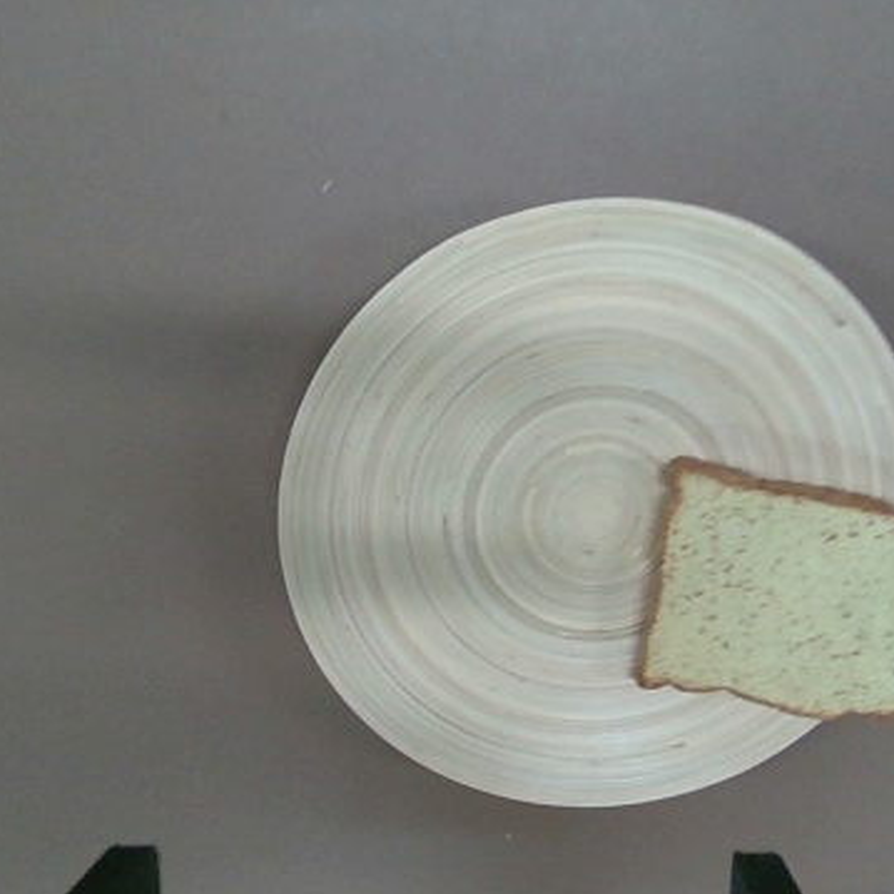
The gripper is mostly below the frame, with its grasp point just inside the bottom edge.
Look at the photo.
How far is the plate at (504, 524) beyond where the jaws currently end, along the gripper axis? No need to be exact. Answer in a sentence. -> The forward distance from the fingertips along the approach axis to the plate at (504, 524) is 309 mm.
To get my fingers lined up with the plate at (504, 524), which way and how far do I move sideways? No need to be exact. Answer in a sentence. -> The side-to-side move that centers the gripper on the plate at (504, 524) is 7 mm to the right.
